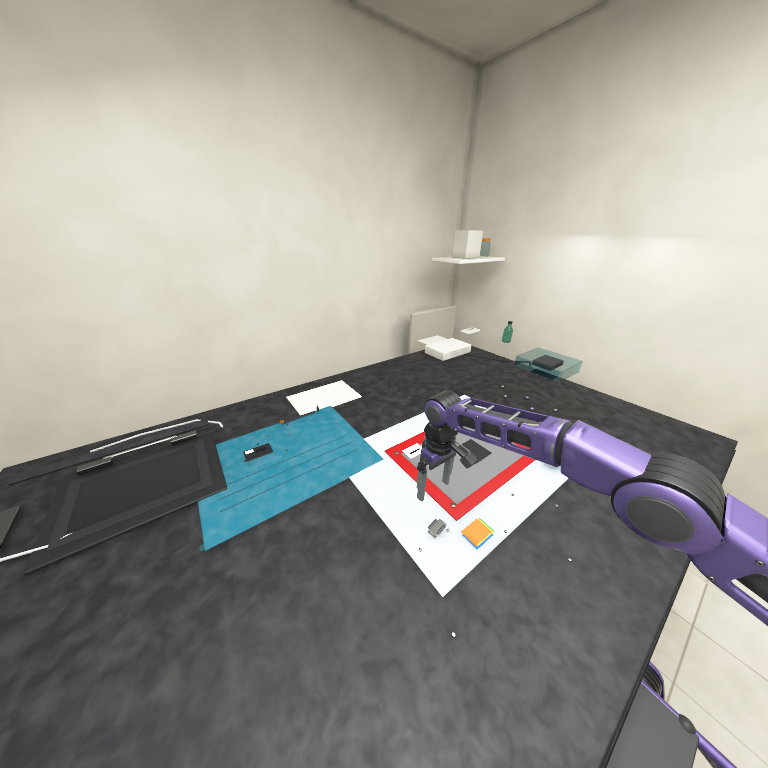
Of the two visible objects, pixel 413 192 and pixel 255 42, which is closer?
pixel 255 42

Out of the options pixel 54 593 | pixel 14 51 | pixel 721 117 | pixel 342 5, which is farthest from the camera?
pixel 342 5

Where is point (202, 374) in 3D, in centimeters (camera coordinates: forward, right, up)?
(173.9, -113.6, 5.9)

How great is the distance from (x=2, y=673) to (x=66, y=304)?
1414mm

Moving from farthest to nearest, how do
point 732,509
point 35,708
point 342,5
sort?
point 342,5
point 35,708
point 732,509

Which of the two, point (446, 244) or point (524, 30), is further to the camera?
point (446, 244)

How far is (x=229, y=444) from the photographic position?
1092mm

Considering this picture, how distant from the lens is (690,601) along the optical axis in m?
1.277

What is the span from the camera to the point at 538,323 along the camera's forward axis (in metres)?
2.159

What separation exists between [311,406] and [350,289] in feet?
3.695

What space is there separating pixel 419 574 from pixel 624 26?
2654 millimetres

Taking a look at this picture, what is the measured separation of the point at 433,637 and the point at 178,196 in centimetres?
199.4

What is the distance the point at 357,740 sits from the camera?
46.0 centimetres

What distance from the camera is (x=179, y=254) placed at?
4.775ft

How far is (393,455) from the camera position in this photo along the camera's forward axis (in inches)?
40.60

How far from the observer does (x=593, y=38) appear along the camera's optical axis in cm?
151.1

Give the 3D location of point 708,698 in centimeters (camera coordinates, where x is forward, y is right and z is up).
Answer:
(100.9, 117.8, -114.2)

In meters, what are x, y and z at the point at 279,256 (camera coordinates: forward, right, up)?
(1.733, -0.652, 0.795)

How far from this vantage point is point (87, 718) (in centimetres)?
47.9

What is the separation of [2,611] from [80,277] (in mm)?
1326

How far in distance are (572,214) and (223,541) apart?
97.56 inches

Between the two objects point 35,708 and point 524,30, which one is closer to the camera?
point 35,708

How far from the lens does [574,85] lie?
1623 mm
